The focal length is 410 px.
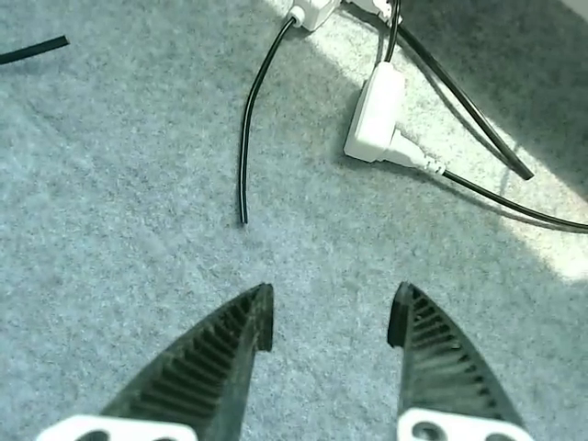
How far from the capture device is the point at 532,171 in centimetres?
26.2

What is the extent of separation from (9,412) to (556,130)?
0.360 meters

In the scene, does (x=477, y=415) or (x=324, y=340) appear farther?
(x=324, y=340)

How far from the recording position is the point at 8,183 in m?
0.236

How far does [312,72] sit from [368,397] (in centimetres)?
19.7

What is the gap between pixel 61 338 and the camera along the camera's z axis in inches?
8.89

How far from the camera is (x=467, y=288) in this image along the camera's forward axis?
0.247 m

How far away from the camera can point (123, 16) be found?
0.257 m

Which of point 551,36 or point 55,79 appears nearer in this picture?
point 55,79

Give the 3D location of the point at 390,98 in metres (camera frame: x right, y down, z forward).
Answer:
(0.048, -0.069, 0.234)

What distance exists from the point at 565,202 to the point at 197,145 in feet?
0.756

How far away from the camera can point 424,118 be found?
0.262 m

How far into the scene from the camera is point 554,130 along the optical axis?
10.55 inches

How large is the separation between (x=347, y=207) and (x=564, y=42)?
0.189 meters

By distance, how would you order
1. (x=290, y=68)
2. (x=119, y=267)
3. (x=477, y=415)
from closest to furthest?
(x=477, y=415) < (x=119, y=267) < (x=290, y=68)

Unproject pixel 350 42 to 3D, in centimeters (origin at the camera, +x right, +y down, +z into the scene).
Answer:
(2.9, -11.5, 26.7)

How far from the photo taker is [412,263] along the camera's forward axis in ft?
0.810
